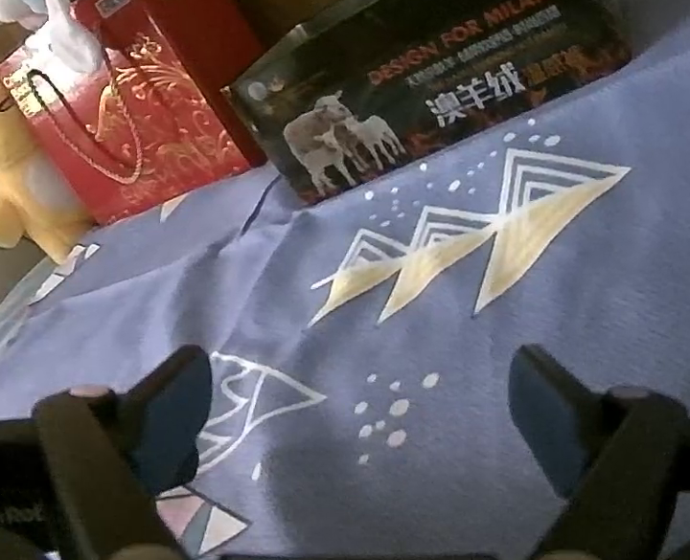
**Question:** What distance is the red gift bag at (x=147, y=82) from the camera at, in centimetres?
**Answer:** 52.5 centimetres

